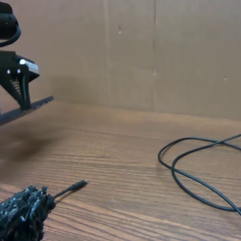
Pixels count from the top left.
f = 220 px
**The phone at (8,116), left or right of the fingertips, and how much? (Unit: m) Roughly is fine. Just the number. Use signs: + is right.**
-0.23

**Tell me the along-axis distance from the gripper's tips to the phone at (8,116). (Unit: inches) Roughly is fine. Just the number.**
10

